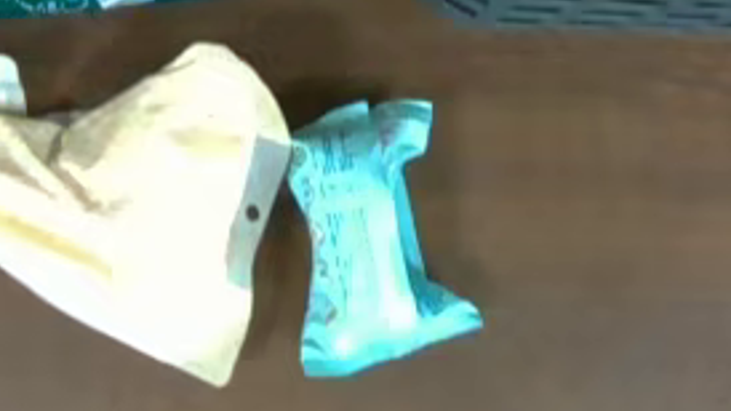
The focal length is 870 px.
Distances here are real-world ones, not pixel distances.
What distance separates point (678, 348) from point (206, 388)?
23.1 centimetres

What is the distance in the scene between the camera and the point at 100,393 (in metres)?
0.402

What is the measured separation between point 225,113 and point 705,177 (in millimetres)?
250

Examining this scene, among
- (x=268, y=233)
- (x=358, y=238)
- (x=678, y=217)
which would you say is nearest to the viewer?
(x=358, y=238)

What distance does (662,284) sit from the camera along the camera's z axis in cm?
44.6

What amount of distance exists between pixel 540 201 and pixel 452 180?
0.151ft

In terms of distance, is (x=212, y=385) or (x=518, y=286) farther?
(x=518, y=286)

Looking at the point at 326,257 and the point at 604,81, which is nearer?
the point at 326,257

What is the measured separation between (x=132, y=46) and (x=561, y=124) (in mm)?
220

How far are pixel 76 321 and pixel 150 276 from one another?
1.88 inches

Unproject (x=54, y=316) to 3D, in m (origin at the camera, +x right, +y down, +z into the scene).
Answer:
(-0.144, 0.051, 0.402)

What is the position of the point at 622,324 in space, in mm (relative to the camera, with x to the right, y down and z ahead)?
(126, 58, 441)

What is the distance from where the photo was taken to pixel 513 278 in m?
0.435

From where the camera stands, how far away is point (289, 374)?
0.415m

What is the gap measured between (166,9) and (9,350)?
0.178m

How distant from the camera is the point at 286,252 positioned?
42.0 cm

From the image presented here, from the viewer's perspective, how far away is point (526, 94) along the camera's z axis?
446 millimetres

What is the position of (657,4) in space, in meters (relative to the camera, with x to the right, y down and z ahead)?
(0.122, -0.085, 0.362)

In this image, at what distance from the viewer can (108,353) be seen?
1.325ft

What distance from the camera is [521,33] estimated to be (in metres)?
0.449

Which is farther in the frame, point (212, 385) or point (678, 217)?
point (678, 217)

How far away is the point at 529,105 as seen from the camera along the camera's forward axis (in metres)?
0.445

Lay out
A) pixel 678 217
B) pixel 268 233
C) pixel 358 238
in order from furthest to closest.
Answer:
pixel 678 217
pixel 268 233
pixel 358 238
